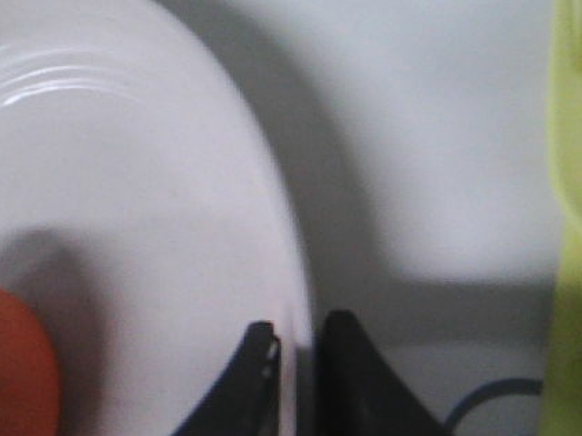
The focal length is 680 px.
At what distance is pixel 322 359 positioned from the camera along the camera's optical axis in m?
0.112

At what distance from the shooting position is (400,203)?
0.445 ft

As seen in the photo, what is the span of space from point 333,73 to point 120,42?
0.181ft

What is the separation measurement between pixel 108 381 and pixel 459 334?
0.082m

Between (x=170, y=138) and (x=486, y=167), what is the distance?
7.4 cm

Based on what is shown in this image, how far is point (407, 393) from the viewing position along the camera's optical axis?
0.088m

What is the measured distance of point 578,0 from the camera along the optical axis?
0.119m

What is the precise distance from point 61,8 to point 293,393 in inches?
4.50

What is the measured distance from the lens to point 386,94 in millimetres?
142

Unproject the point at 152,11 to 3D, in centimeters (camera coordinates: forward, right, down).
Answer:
(15.7, -3.2, -4.8)

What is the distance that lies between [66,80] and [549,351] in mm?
134

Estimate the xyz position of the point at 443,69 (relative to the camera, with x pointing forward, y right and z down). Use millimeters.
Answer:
(136, 31, -30)

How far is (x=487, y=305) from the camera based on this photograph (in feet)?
0.408

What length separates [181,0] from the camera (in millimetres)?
173

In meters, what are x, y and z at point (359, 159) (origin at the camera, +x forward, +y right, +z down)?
(0.142, 0.014, -0.012)

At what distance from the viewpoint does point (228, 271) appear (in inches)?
5.84

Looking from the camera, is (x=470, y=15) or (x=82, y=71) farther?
(x=82, y=71)

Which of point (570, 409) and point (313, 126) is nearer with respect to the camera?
point (570, 409)

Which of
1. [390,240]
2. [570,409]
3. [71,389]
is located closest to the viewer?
[570,409]

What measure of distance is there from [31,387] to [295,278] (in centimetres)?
6.2

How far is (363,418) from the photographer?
0.270ft

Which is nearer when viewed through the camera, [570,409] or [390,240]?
[570,409]

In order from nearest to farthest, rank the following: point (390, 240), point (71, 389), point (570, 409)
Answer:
point (570, 409) → point (390, 240) → point (71, 389)
